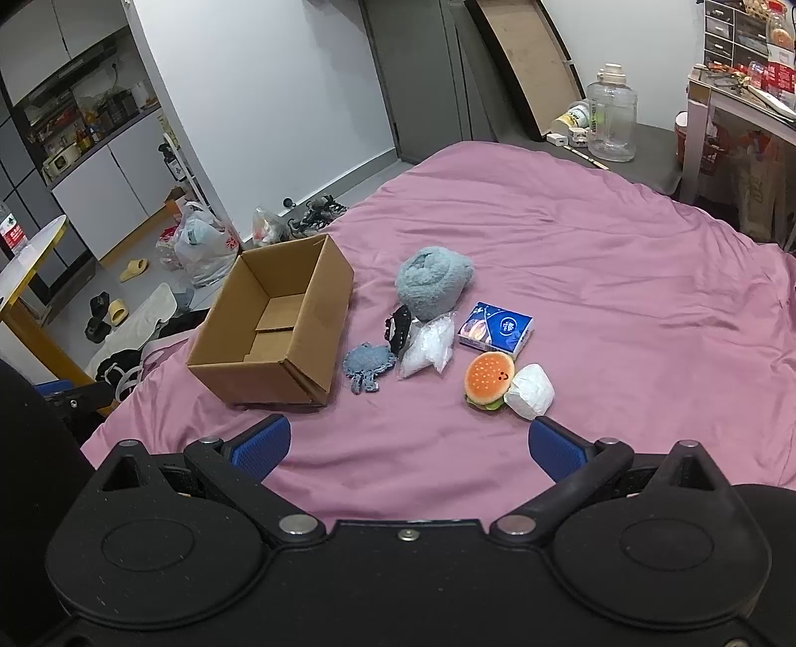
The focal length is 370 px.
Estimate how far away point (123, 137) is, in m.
1.62
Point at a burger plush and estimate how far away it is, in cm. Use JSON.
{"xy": [490, 374], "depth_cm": 35.6}
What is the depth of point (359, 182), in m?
1.74
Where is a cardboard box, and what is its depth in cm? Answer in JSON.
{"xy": [266, 342], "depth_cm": 51.0}
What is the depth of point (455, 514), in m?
0.30
